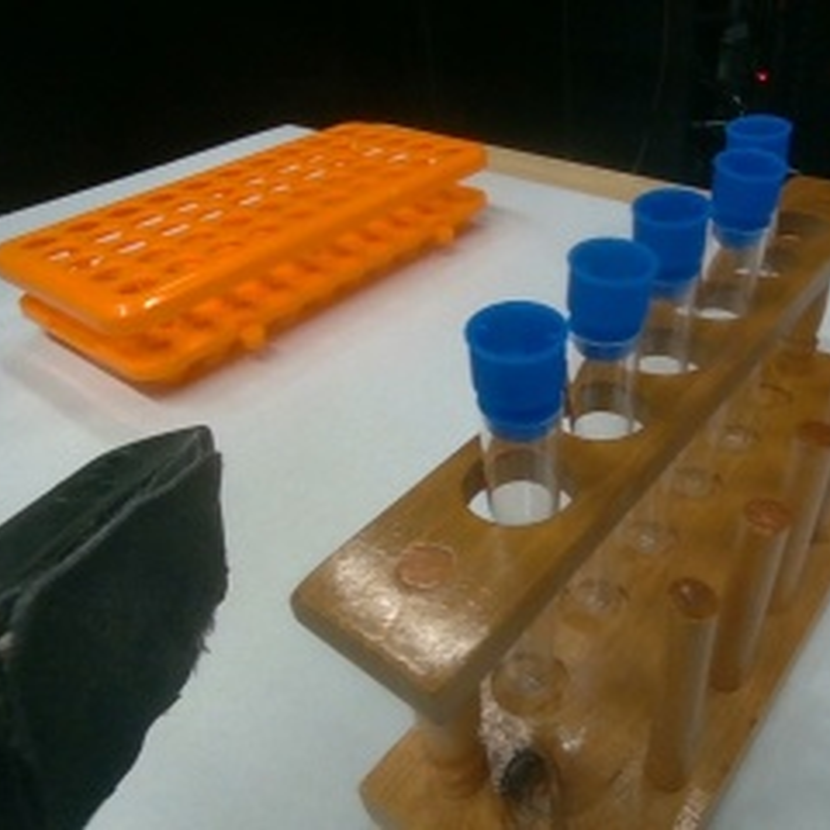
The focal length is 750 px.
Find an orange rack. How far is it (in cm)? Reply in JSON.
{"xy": [164, 281], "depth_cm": 32.1}
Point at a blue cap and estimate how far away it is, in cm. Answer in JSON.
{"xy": [513, 330], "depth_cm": 13.1}
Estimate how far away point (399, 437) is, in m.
0.302
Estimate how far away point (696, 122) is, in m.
1.722
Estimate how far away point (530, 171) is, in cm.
60.7
